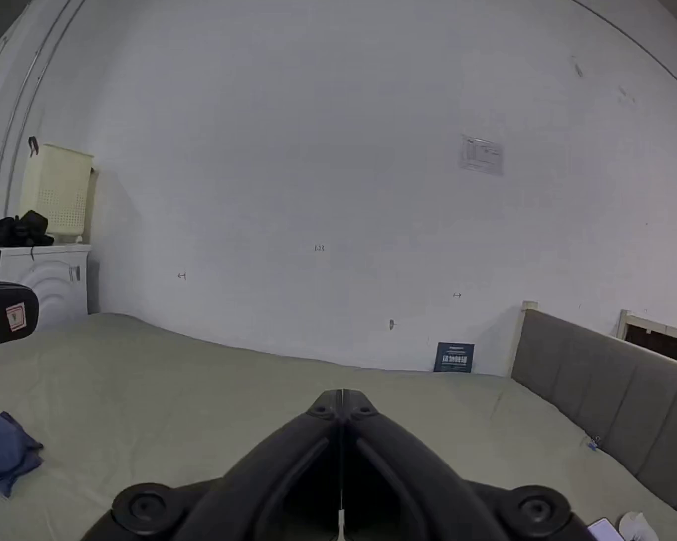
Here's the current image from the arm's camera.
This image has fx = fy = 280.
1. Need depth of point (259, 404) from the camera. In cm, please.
72
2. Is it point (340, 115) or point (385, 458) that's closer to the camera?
point (385, 458)
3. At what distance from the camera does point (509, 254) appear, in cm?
112
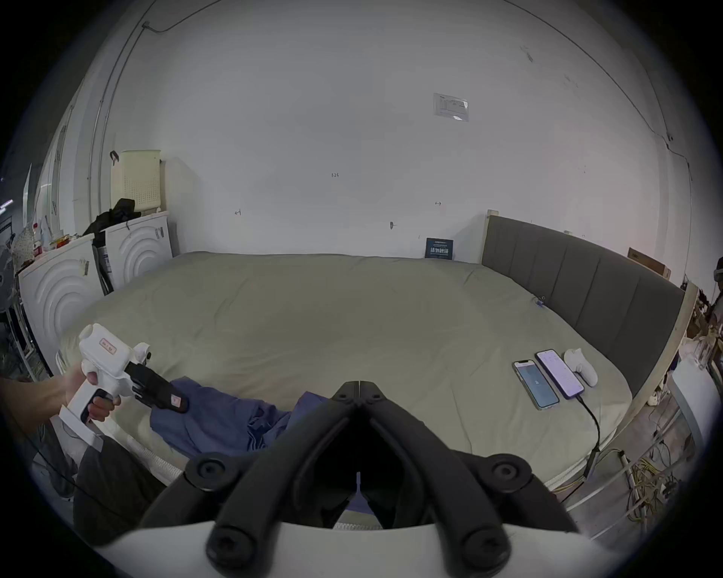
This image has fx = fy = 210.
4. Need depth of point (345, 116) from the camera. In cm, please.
95
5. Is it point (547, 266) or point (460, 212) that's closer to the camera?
point (547, 266)
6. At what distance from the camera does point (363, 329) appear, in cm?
53
